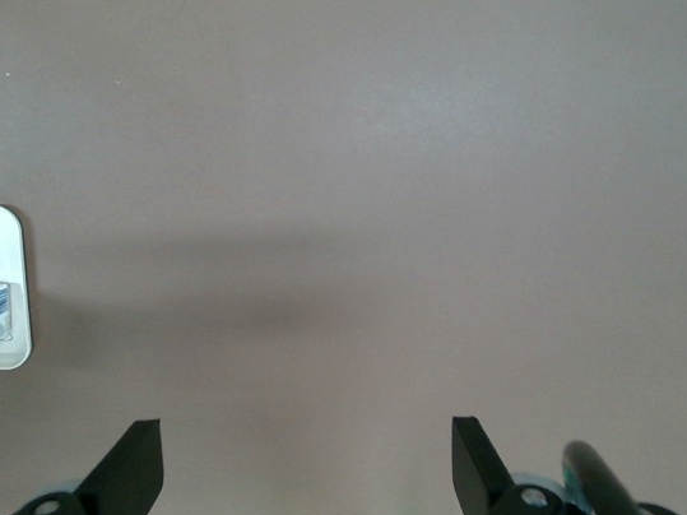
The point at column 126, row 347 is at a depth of 65.3cm.
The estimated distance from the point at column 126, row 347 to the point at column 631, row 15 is 74.5cm.
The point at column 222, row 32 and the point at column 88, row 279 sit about 35.6cm from each other.
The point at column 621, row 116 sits 58.5cm from the camera.
